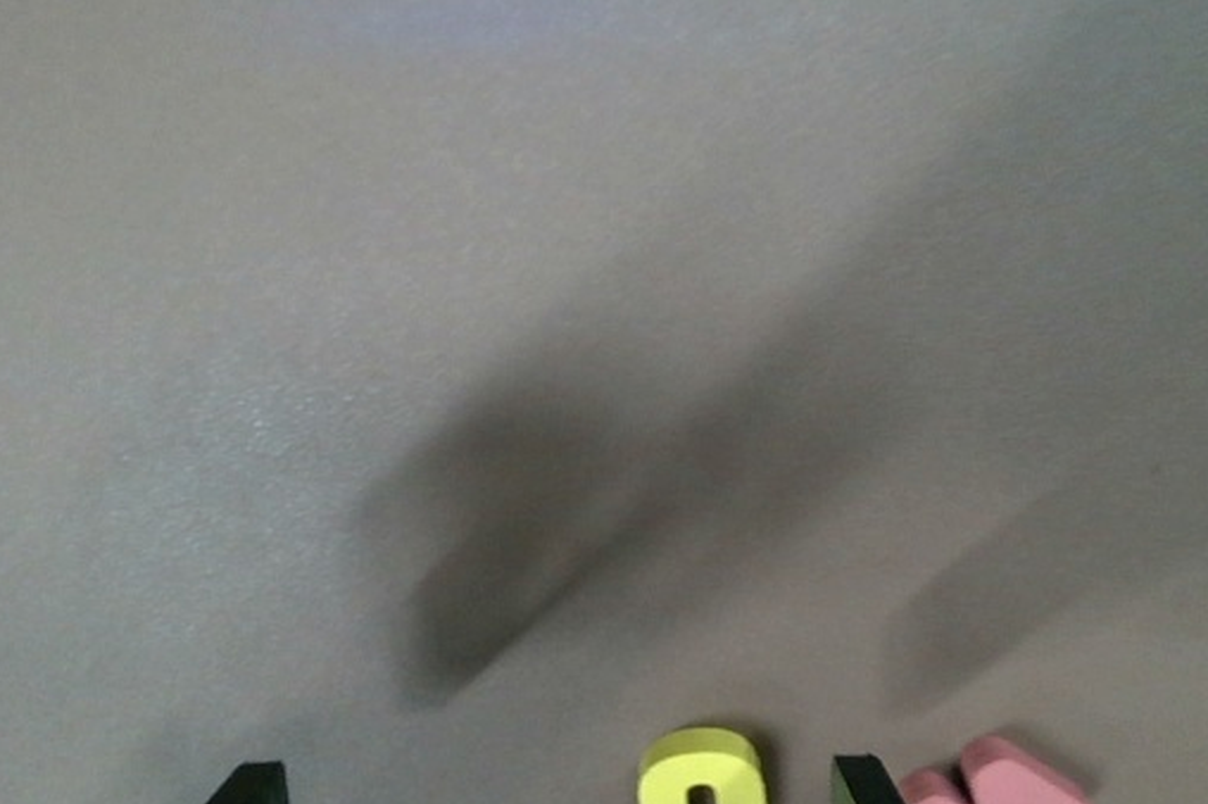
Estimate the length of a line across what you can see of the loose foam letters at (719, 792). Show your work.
Physical size ≈ 2.5 cm
Edge pixels: (637, 800), (767, 788)
Size in pixels = sqrt((767 - 637)^2 + (800 - 788)^2) = 131 px
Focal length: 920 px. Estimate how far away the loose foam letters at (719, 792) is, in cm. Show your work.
Depth = focal length * physical size / size in pixels = 920 * 2.5 / 131 = 17.6 cm
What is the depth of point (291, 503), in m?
0.166
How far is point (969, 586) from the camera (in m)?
0.166
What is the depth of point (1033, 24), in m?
0.140
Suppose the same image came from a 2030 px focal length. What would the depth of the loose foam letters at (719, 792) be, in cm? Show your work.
Depth = focal length * physical size / size in pixels = 2030 * 2.5 / 131 = 38.7 cm
